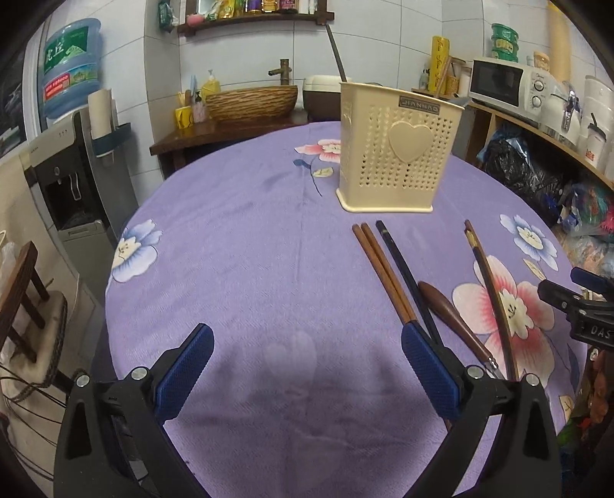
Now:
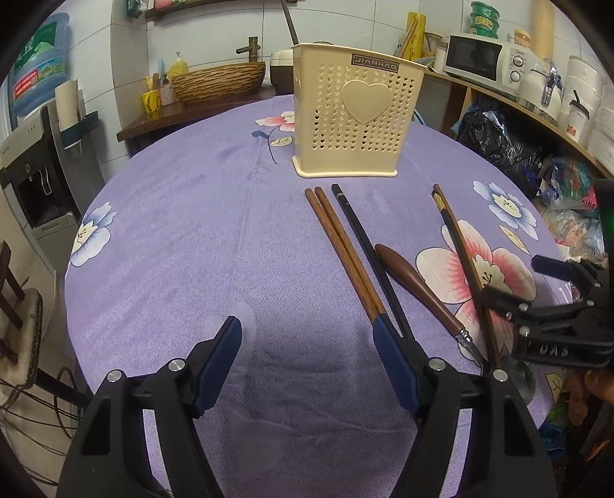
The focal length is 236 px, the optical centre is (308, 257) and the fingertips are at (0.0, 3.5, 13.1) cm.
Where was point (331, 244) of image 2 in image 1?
[379, 280]
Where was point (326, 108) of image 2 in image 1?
[374, 147]
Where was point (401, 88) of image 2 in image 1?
[441, 129]
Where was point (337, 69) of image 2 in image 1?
[385, 111]
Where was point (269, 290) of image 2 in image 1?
[327, 321]
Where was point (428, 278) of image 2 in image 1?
[462, 311]
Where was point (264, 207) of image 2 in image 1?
[316, 240]
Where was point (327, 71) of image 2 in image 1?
[376, 112]
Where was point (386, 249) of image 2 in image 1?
[427, 286]
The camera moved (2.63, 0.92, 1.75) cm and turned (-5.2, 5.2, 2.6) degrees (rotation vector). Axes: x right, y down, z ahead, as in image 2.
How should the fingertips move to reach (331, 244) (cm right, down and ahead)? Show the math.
Match in image 1: (379, 280)
Lens distortion: too large to triangulate
Estimated depth ~ 19.0 cm
Right of the camera = (x - centre x) * depth / focal length = (331 - 308) * 19.0 / 236 = 1.9 cm
Down from the camera = (y - centre y) * depth / focal length = (244 - 257) * 19.0 / 236 = -1.0 cm
From the fingertips = (right, down, depth) - fingertips = (1.9, -1.0, 19.0) - (0.0, 3.5, 13.1) = (1.9, -4.5, 5.9) cm
Between the fingers? no
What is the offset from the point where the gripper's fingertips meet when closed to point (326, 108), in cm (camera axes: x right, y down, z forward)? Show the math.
Match in image 1: (374, 147)
Lens distortion: too large to triangulate
Estimated depth ~ 20.0 cm
Right of the camera ~ 1.9 cm
Down from the camera ~ -14.8 cm
From the fingertips = (right, down, depth) - fingertips = (1.9, -14.8, 20.0) - (0.0, 3.5, 13.1) = (1.9, -18.3, 6.9) cm
Between the fingers? no
